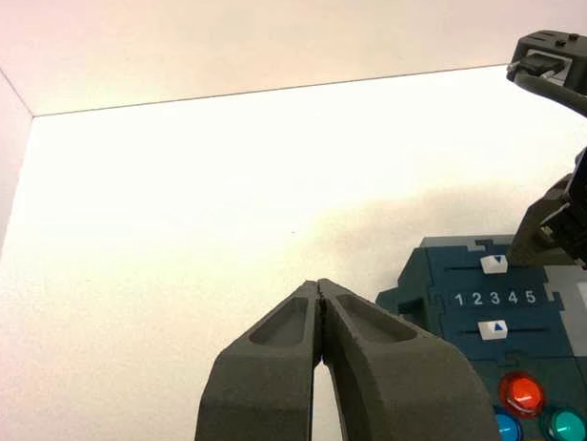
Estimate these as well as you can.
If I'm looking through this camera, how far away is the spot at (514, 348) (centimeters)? Maybe 32.5 centimetres.
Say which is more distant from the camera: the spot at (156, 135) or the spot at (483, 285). Looks like the spot at (156, 135).
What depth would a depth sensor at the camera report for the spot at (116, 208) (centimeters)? It's roughly 50.4 centimetres from the lens.
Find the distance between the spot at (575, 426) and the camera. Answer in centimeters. Somewhere near 29.1 centimetres.
